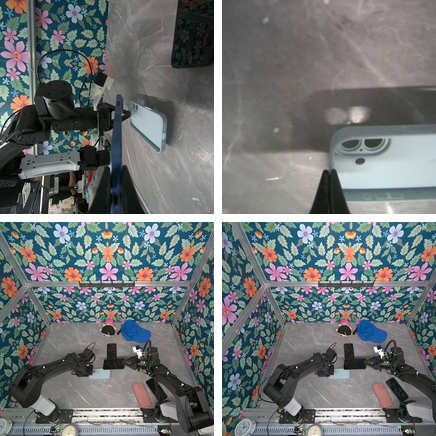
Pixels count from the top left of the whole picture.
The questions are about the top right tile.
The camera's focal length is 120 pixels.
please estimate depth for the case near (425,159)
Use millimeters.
Approximately 115 mm.
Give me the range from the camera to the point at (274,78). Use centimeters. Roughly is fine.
It's roughly 9 cm from the lens.
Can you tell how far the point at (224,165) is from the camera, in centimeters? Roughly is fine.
I'd estimate 11 cm.
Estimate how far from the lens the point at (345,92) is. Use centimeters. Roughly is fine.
Depth: 10 cm.
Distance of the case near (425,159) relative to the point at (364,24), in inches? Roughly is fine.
Around 5 in.
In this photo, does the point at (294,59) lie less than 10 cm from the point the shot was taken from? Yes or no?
yes
